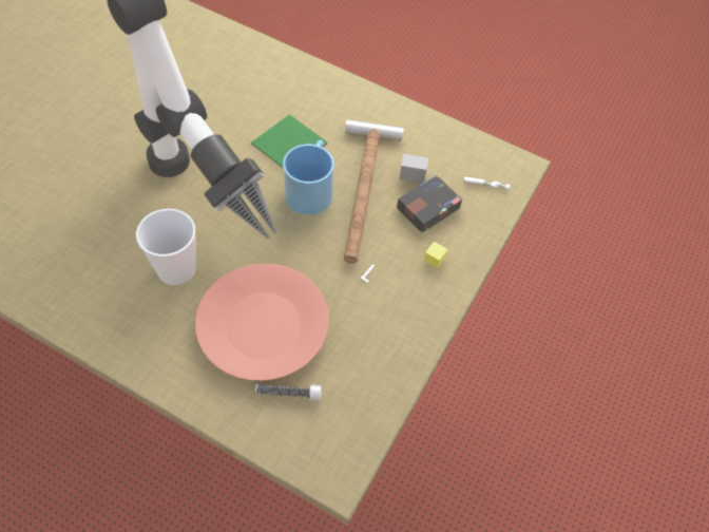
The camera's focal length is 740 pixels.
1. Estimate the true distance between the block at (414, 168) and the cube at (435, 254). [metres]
0.18 meters
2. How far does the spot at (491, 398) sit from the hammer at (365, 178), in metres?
0.83 meters
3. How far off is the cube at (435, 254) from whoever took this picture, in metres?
1.27 meters
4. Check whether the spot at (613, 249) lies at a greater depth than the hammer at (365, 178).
yes
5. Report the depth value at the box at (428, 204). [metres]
1.32 meters
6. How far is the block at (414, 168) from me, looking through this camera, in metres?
1.35 meters
